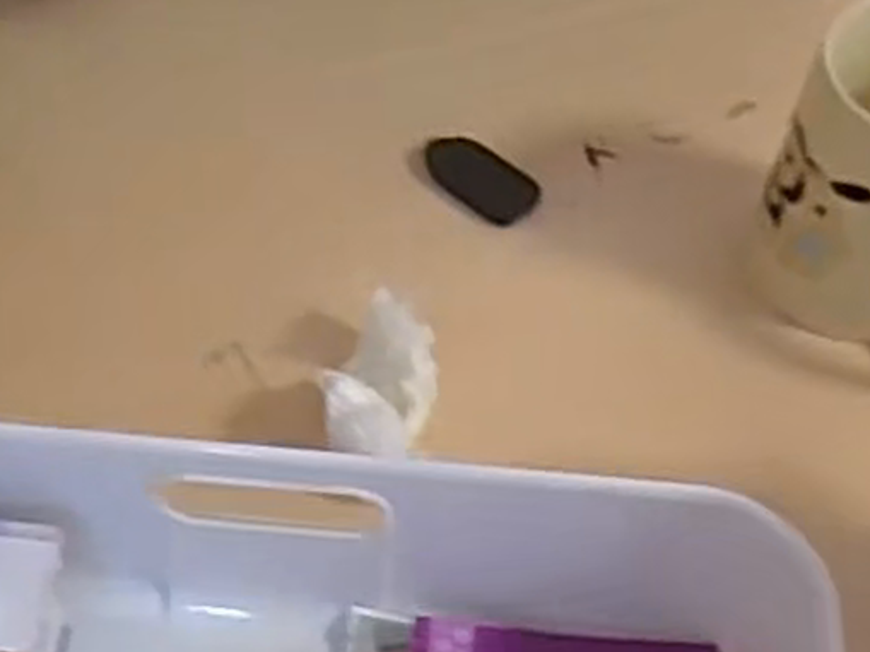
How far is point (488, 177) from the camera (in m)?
0.526
